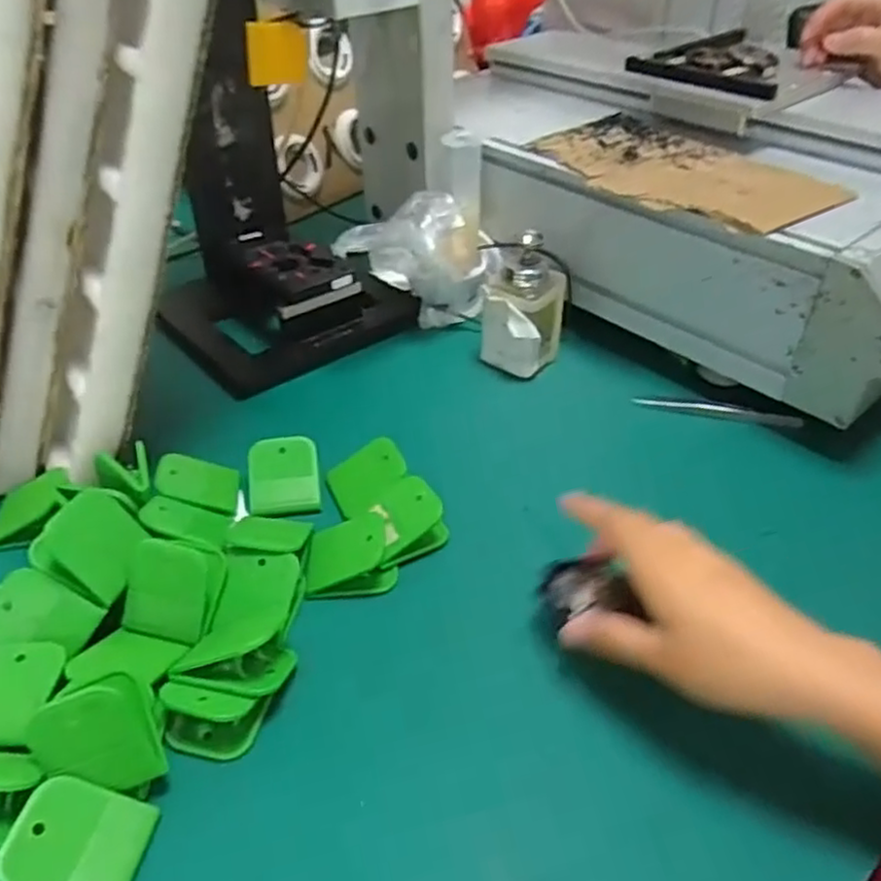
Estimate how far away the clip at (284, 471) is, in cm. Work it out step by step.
Opposite edges: (284, 437), (284, 516)
Real span ≈ 5.5 cm
Span in the image = 516 - 437 = 79 px
Focal length ≈ 710 px
Depth = focal length · real span / span in the image = 710 · 5.5 / 79 = 49.4 cm
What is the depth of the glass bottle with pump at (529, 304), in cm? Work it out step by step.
Opposite edges: (535, 230), (512, 376)
Real span ≈ 12.4 cm
Span in the image = √((535 - 512)² + (376 - 230)²) = 148 px
Depth = focal length · real span / span in the image = 710 · 12.4 / 148 = 59.5 cm
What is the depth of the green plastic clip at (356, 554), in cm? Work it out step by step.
Opposite edges: (304, 572), (397, 572)
Real span ≈ 5.8 cm
Span in the image = 397 - 304 = 93 px
Depth = focal length · real span / span in the image = 710 · 5.8 / 93 = 44.3 cm
